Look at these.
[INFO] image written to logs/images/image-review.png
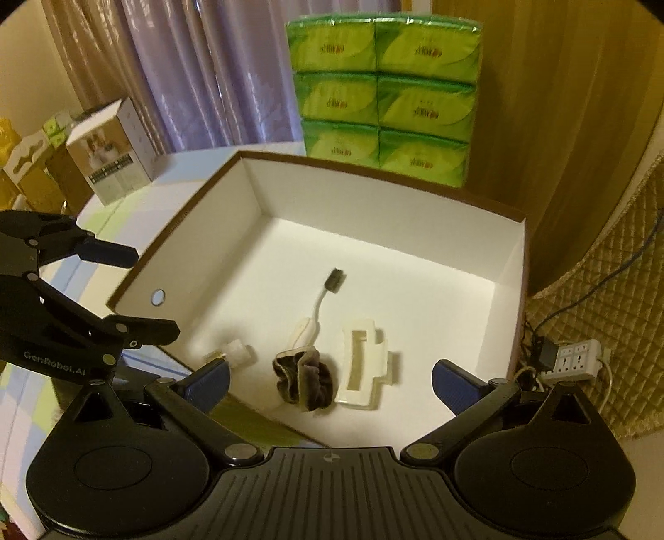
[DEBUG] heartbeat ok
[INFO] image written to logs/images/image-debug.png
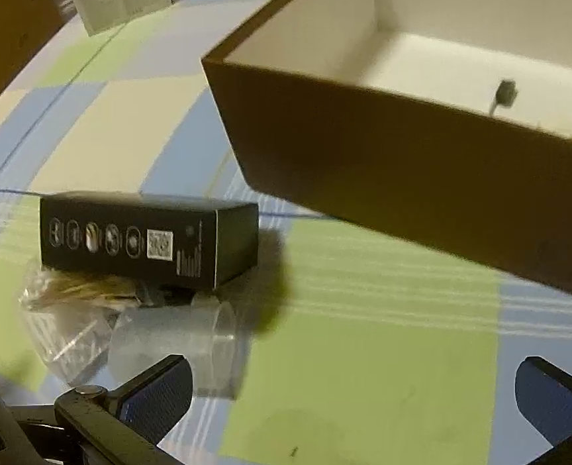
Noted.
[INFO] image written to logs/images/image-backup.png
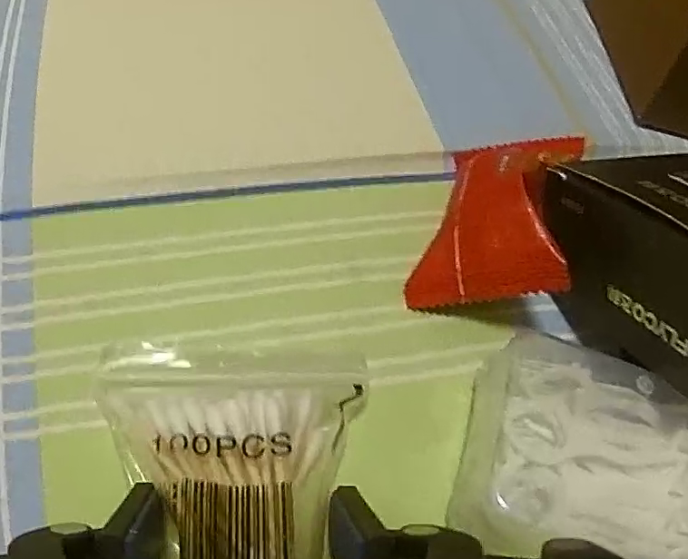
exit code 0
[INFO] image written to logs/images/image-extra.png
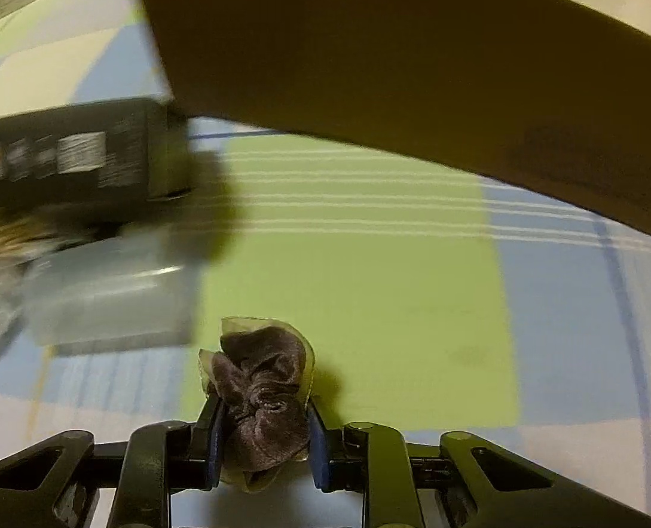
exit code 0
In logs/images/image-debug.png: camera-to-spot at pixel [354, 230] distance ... 342 millimetres
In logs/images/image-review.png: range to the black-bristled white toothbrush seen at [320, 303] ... 357 millimetres
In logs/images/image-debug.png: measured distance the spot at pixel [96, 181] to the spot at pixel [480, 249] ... 340 millimetres
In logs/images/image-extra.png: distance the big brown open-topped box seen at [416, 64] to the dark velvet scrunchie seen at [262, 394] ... 167 millimetres
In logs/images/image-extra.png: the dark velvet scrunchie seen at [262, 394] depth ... 123 millimetres
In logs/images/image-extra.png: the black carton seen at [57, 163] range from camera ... 163 millimetres
